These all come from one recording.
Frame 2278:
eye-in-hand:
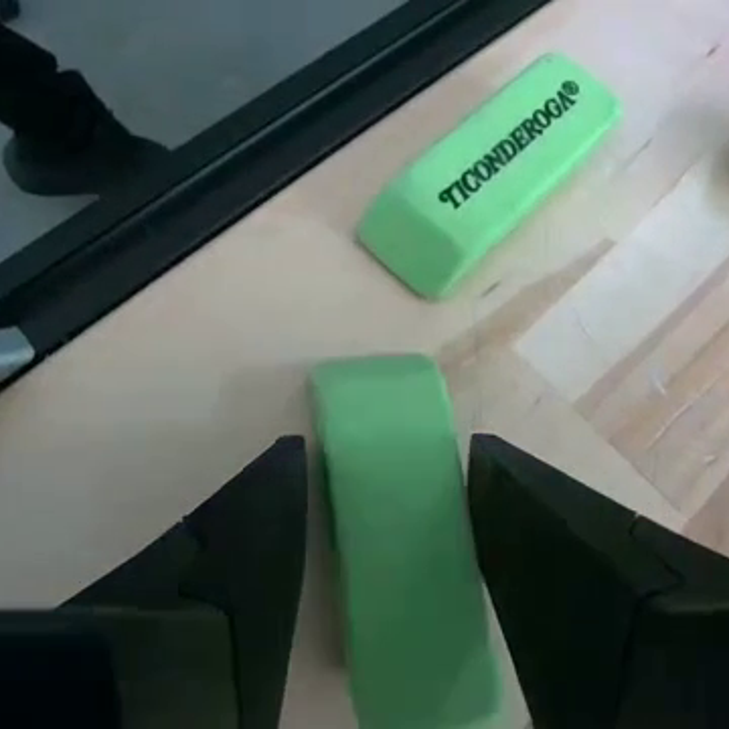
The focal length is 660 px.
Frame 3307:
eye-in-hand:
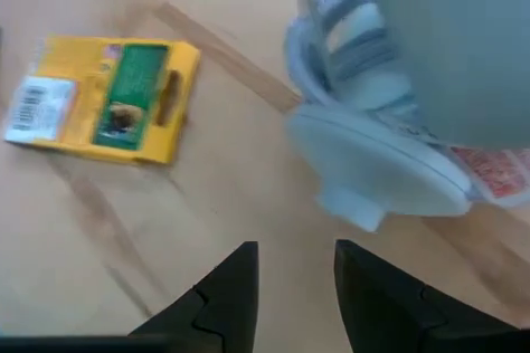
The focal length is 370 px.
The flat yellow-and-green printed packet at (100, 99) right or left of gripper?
left
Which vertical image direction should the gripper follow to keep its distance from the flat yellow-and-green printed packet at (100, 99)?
down
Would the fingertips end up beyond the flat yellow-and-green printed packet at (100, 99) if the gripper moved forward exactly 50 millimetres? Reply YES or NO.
NO
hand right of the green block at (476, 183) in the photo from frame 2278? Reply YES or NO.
NO
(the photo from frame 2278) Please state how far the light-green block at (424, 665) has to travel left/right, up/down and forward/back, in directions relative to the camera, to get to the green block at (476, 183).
right: 13 millimetres, up: 77 millimetres, forward: 27 millimetres
